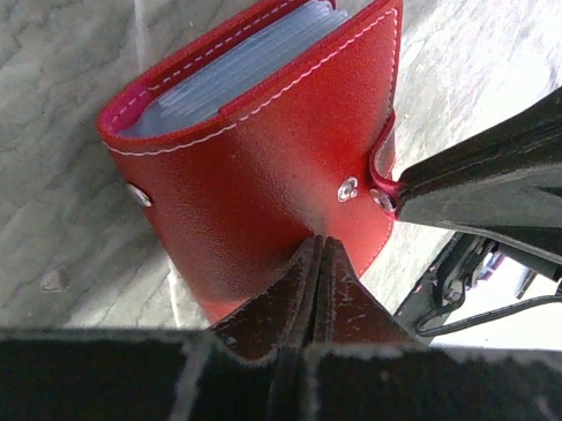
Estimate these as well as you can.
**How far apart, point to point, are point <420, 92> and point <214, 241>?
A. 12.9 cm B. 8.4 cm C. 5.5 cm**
A

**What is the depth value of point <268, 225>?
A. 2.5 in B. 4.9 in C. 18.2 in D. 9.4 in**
B

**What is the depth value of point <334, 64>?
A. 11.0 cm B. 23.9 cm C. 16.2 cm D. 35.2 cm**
A

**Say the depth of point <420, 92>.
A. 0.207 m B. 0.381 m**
A

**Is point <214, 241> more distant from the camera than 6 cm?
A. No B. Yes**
B

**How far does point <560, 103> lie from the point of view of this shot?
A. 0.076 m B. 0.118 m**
B

